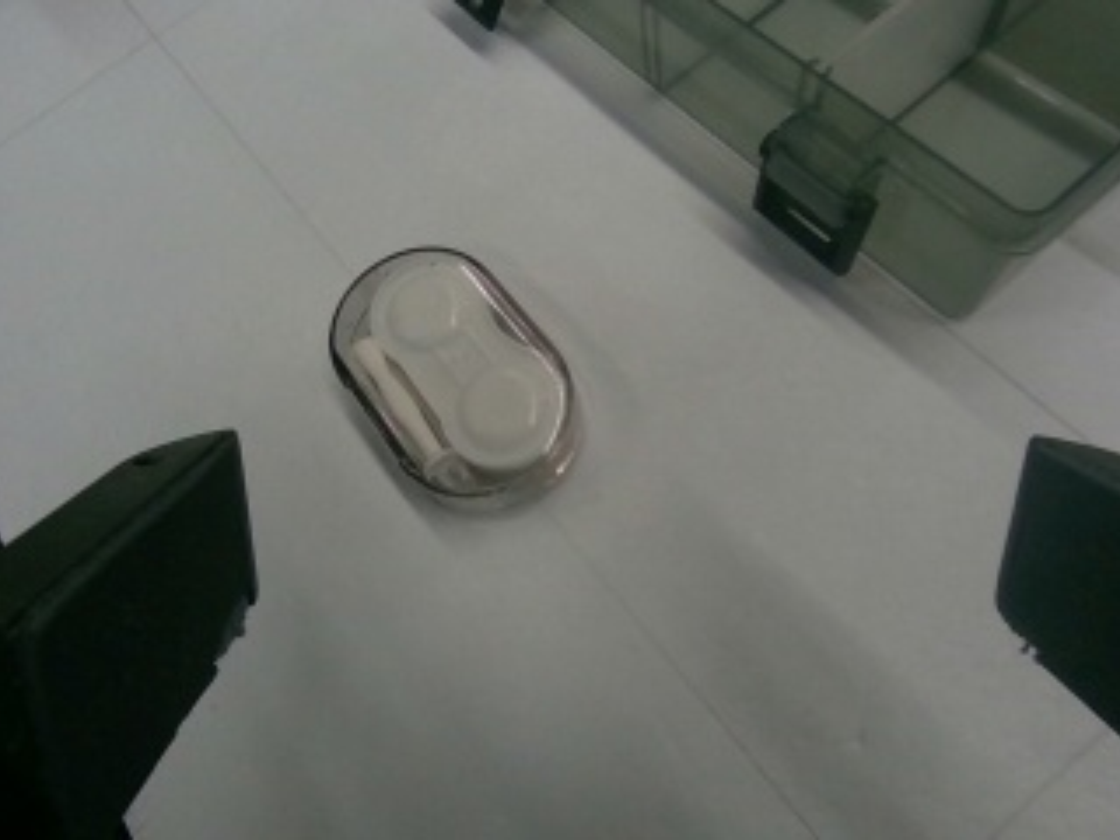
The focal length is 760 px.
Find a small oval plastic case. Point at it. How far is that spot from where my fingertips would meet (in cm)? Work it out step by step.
Where the fingertips would meet: pixel (611, 463), depth ≈ 11.2 cm
Small oval plastic case: pixel (453, 372), depth ≈ 16.2 cm
Forward = object depth − fingertip depth = 16.2 − 11.2 = 5.0 cm
Right of the fingertips ≈ -3.0 cm
Down from the fingertips ≈ -1.6 cm
Straight-line distance = √(forward² + right² + down²) = √(5.0² + (-3.0)² + (-1.6)²) = 6.0 cm
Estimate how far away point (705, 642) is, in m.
0.15
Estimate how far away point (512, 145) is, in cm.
20.3
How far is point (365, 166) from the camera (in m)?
0.21
